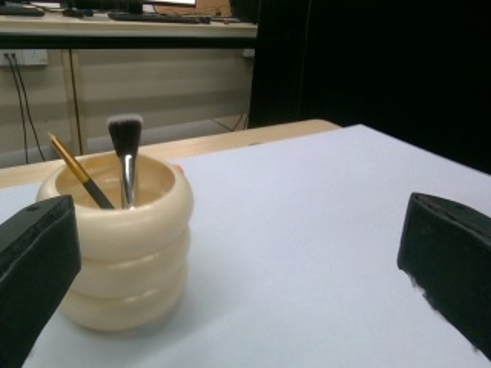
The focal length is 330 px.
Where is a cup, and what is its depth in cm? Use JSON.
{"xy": [128, 287], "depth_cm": 20.9}
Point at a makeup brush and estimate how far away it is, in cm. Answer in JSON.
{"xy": [125, 124], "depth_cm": 23.7}
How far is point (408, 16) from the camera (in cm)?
106.0
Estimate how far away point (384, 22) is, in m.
1.136
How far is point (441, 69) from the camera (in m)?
0.993
